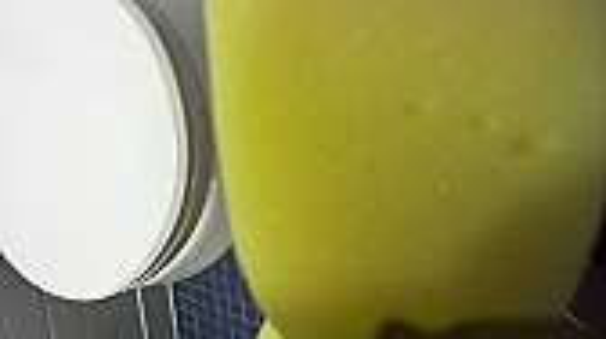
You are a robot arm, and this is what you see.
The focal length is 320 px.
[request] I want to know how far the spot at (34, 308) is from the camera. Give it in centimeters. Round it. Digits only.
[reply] 74
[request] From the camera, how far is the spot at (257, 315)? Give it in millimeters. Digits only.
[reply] 901
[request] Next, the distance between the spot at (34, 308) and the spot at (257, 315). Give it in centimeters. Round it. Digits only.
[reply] 54
